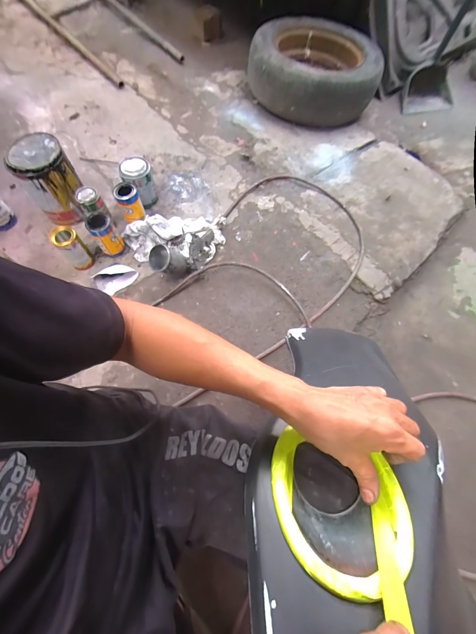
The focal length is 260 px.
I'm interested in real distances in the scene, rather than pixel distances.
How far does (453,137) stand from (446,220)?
61.4 cm

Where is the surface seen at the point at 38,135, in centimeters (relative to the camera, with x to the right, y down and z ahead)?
(-57.6, -52.4, 76.0)

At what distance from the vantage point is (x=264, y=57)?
1.077 meters

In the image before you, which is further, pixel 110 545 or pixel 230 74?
pixel 230 74

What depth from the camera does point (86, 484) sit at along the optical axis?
0.793 feet

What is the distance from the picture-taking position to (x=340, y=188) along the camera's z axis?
1053 mm

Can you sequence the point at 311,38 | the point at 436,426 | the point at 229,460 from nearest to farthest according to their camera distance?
the point at 229,460, the point at 436,426, the point at 311,38

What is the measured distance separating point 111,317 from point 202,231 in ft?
2.199

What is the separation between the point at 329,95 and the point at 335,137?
0.162m

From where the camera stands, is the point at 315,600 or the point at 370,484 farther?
the point at 370,484

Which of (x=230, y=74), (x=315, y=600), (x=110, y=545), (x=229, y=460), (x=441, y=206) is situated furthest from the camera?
(x=230, y=74)

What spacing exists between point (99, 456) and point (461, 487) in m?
0.943

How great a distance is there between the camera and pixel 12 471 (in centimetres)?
17.9

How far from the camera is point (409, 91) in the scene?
1.345m

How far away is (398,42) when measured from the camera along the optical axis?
47.28 inches

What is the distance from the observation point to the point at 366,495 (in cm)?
29.1

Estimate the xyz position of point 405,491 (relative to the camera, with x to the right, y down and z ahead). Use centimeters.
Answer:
(19.3, 20.1, 30.2)

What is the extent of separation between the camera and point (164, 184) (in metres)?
1.003

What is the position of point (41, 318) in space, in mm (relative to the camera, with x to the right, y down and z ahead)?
(-159, 1, 213)

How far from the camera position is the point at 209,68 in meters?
1.391

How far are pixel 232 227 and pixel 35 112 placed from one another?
41.09 inches

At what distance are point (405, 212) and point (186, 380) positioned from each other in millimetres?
1079

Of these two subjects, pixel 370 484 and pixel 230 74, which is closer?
pixel 370 484
